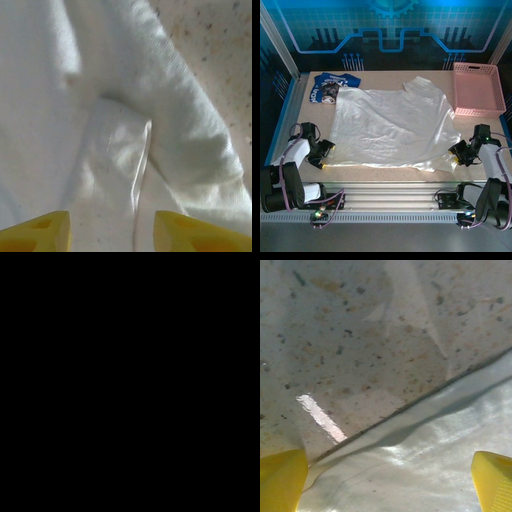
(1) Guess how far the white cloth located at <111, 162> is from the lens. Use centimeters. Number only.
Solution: 12.8
